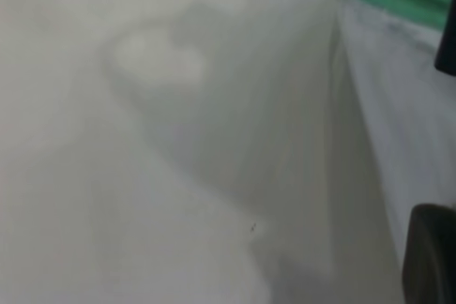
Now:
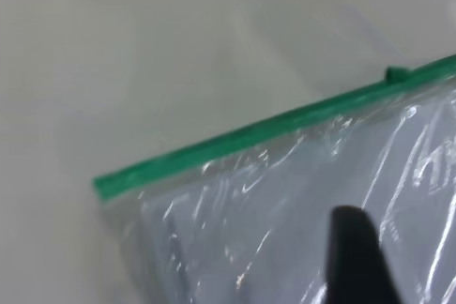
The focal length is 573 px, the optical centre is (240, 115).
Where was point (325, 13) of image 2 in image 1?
[198, 51]
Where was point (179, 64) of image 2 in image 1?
[27, 141]
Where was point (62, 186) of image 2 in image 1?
out of view
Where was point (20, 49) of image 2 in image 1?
out of view
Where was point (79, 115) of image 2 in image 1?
out of view
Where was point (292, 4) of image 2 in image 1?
[159, 45]
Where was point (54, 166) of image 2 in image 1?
out of view
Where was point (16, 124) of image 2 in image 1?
out of view
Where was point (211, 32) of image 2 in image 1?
[64, 94]
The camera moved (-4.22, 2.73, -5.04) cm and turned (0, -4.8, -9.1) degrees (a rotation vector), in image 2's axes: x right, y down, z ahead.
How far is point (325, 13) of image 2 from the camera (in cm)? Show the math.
In image 1: (198, 51)
Lens distortion: small
Without the rotation = (198, 51) rotated by (0, 4.8, 9.1) degrees = (257, 49)
Disparity in x = 257 - 325 = -68 px
Pixels from centre = 257 - 240 = 17 px
Depth = (focal length * move right - pixels from centre * move ahead) / disparity = (573 * (-4.22) - 17 * (-5.04)) / (-68) = (-2418.06 - (-85.68)) / (-68) = -2332.38 / (-68) = 34.3 cm
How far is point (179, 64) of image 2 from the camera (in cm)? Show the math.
In image 1: (27, 141)
Lens distortion: small
Without the rotation = (27, 141) rotated by (0, 4.8, 9.1) degrees = (79, 111)
Disparity in x = 79 - 179 = -100 px
Pixels from centre = 79 - 240 = -161 px
Depth = (focal length * move right - pixels from centre * move ahead) / disparity = (573 * (-4.22) - (-161) * (-5.04)) / (-100) = (-2418.06 - 811.44) / (-100) = -3229.5 / (-100) = 32.3 cm
